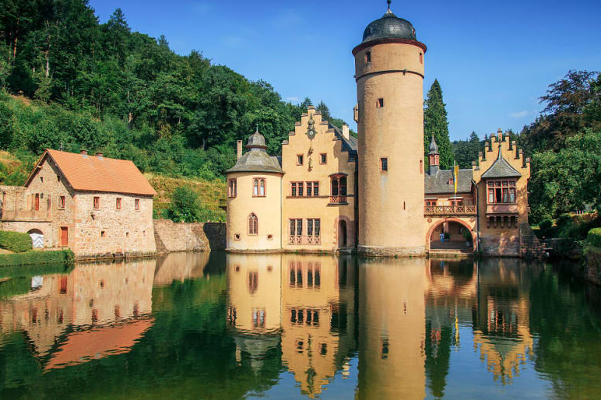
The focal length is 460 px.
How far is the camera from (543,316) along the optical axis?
1462 centimetres

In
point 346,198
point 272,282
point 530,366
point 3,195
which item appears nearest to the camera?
point 530,366

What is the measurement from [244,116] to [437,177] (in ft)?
92.7

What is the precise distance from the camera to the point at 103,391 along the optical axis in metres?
8.60

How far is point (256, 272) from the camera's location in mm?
25460

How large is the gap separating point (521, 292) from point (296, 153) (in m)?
23.2

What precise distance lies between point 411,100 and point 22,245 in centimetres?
2752

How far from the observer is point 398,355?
417 inches

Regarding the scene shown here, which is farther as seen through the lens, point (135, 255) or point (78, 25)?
point (78, 25)

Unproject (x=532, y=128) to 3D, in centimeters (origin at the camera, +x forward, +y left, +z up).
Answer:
(4531, -2278, 702)

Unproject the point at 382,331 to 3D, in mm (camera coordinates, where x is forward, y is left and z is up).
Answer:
(12518, -2220, -3567)

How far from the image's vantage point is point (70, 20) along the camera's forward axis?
201 ft

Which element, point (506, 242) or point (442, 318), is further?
point (506, 242)

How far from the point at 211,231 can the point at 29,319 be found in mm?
27738

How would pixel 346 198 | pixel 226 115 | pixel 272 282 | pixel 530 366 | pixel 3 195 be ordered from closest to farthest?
pixel 530 366
pixel 272 282
pixel 3 195
pixel 346 198
pixel 226 115

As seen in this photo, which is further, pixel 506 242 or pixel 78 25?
pixel 78 25

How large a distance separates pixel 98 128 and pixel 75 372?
4305cm

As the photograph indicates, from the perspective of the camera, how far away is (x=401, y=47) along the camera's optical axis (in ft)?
109

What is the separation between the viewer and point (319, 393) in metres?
8.73

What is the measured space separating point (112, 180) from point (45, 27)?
41.3 m

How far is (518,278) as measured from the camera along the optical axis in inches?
902

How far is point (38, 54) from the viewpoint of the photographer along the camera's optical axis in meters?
59.1

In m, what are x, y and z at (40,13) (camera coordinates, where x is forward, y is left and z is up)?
(63.35, 36.28, 25.98)
